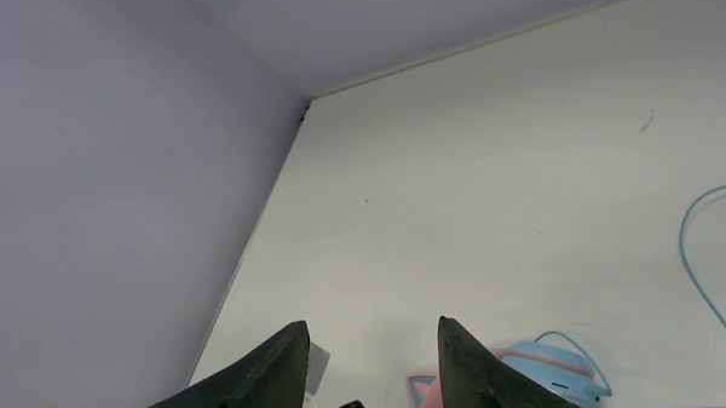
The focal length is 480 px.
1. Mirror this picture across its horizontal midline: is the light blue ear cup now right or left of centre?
Right
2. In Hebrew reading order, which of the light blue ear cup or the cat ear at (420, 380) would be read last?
The cat ear
